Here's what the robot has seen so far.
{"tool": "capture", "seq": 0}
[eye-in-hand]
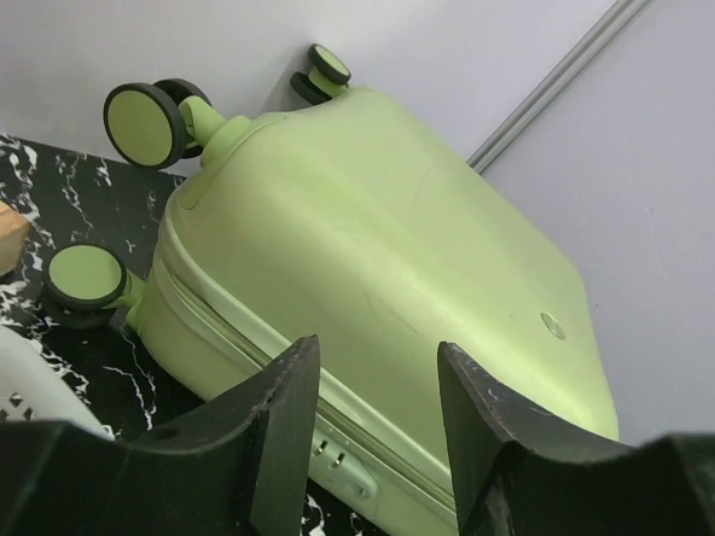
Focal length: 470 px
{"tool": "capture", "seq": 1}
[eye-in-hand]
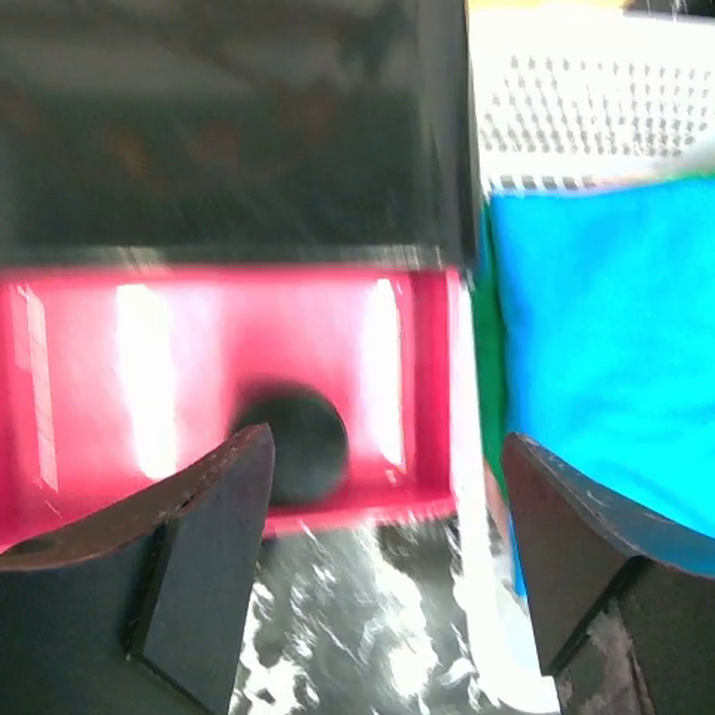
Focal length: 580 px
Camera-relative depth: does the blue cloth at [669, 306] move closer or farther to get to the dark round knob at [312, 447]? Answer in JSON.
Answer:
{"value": "closer"}
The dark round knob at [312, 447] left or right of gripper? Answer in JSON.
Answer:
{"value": "left"}
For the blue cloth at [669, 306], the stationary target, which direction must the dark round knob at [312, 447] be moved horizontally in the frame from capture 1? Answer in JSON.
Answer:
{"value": "right"}
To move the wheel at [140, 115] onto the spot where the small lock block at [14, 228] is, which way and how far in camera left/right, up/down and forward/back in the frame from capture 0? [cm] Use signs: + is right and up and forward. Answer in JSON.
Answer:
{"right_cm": -10.7, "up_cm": -6.8, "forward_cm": 3.3}
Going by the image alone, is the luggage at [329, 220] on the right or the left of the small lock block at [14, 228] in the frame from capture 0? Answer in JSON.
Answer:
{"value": "right"}
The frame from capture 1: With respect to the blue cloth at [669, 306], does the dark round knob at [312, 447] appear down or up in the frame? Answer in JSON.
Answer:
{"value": "down"}
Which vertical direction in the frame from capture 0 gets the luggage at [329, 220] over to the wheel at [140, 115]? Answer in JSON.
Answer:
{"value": "up"}
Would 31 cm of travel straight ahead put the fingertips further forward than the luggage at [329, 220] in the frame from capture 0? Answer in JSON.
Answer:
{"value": true}
